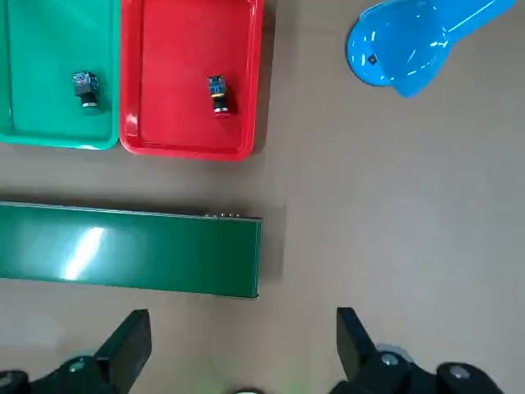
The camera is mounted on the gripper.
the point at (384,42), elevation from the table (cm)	30.1
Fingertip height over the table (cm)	50.5
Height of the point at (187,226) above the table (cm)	7.0
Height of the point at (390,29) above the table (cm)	30.0
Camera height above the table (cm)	65.1
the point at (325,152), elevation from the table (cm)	0.0
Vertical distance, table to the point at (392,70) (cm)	30.4
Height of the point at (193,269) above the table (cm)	7.2
